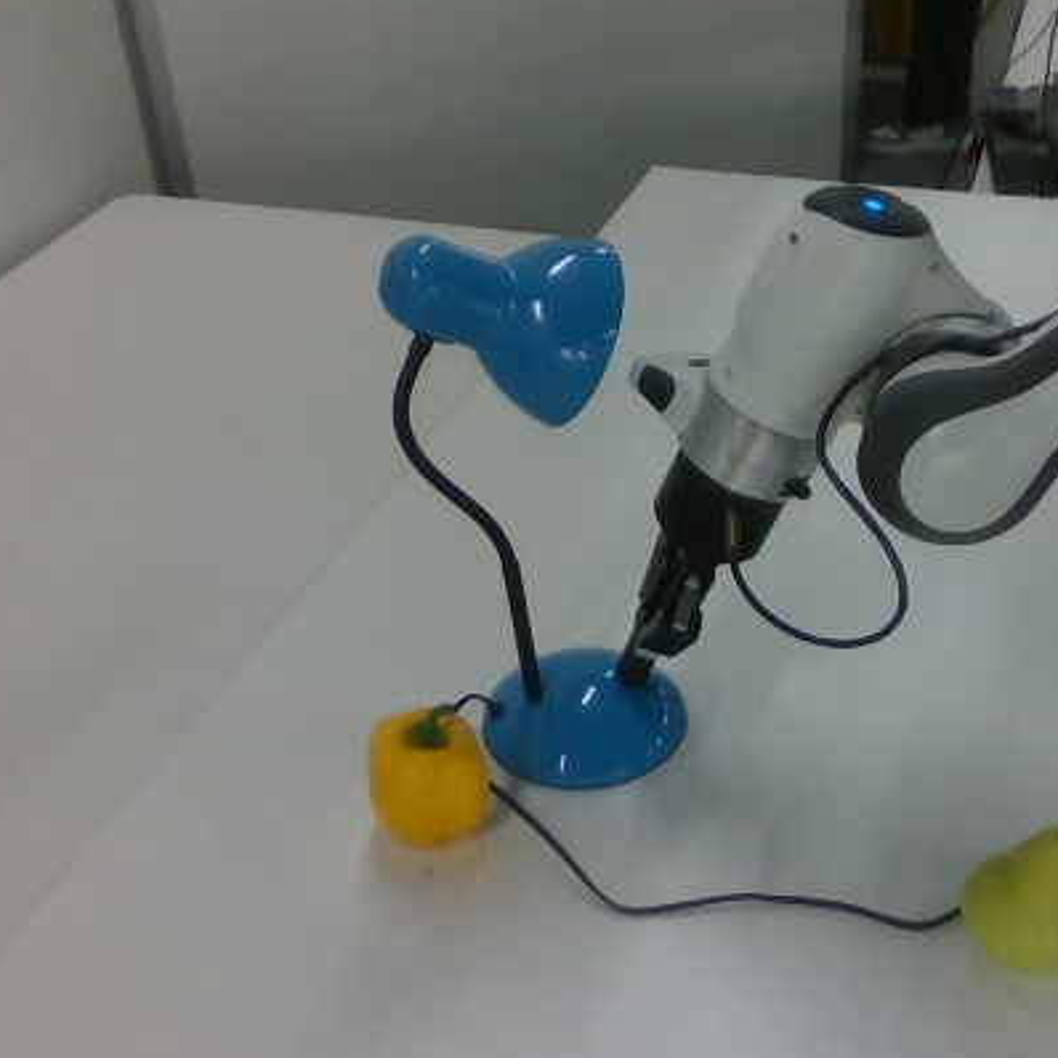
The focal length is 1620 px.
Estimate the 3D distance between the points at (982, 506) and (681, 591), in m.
0.222
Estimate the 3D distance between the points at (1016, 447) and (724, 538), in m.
0.210
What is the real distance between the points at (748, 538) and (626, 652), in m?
0.136
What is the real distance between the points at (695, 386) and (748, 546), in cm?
10.5
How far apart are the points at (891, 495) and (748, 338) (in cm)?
13.1
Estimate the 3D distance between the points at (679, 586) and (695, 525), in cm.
4.2
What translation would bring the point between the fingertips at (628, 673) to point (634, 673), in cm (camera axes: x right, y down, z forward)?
0.4, -0.1, -1.6
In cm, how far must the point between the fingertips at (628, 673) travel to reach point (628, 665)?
2.3
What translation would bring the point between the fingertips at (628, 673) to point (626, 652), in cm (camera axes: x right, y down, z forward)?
-0.2, -1.5, -1.9
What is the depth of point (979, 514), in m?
0.854
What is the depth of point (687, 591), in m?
1.005
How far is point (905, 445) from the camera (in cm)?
84.7
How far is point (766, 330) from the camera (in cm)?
90.9
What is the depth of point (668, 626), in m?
0.995
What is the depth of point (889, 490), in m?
0.863
